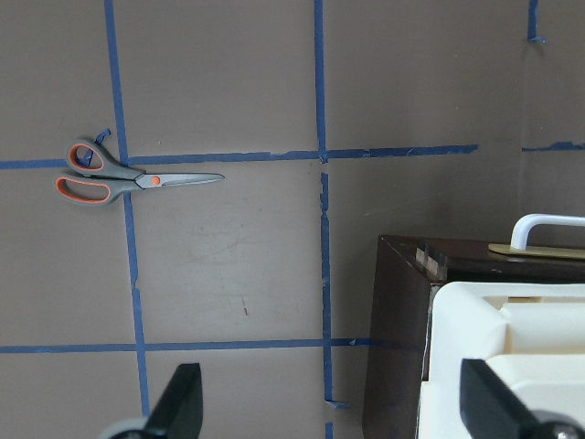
between point (438,301) and point (333,24) which is further from camera
=> point (333,24)
does the camera sit more than 10 inches from point (5,339)
=> yes
Please tell me the depth of point (523,15) as seen from the camera. I need it in inches.
=> 18.9
Please compute the straight-line distance between point (271,335) and point (5,339). I need it in inches.
=> 13.6
Where along the depth axis is point (1,137), counting from the camera, in inches?
=> 20.0
What's the z-distance of point (271,335) from the camera, in inches?
=> 21.3
